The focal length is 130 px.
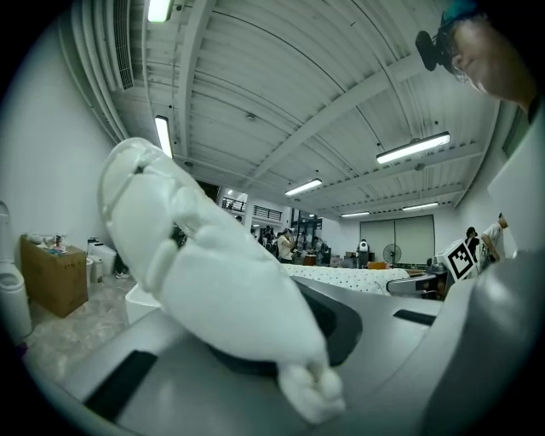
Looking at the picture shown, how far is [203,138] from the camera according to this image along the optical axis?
1.910 metres

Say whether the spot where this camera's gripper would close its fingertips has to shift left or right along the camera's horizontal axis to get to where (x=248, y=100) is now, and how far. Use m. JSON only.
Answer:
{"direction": "left", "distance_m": 0.322}

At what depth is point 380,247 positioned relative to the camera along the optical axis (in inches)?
167.25

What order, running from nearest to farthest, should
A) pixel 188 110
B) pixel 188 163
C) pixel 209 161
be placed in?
1. pixel 188 110
2. pixel 188 163
3. pixel 209 161

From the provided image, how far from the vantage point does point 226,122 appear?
5.231 ft

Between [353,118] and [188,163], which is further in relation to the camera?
[188,163]

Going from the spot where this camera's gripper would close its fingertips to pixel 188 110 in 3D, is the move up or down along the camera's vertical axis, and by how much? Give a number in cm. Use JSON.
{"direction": "up", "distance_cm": 147.6}

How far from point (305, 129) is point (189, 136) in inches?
76.40

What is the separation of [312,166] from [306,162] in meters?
0.204

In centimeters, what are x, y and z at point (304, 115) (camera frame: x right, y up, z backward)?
(40.0, 132.3, -140.6)

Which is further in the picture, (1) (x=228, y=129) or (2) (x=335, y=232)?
(2) (x=335, y=232)

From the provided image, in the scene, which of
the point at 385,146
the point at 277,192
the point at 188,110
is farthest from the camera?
the point at 277,192

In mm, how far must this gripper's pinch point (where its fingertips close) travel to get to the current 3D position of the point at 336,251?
4985

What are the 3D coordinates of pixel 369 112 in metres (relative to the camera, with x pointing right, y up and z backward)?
(1.187, 1.294, -1.119)

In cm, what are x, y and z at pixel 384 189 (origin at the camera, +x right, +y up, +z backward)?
(306.7, 75.1, -288.8)

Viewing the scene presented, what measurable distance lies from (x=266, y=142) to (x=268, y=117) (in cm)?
52.0

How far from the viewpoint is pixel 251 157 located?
2456mm

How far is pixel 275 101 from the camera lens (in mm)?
1256

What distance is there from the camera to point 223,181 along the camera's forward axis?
3.417 meters

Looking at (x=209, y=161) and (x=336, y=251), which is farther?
(x=336, y=251)

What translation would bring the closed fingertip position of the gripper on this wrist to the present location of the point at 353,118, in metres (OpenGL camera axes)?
(1.034, 1.329, -1.168)

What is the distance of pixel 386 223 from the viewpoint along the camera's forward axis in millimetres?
4134

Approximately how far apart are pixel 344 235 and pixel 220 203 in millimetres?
4416

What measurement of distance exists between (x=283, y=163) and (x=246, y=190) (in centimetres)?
146.0

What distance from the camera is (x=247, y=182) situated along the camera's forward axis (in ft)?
10.887

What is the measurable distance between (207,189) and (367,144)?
159.88 inches

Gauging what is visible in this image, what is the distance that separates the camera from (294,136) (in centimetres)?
172.7
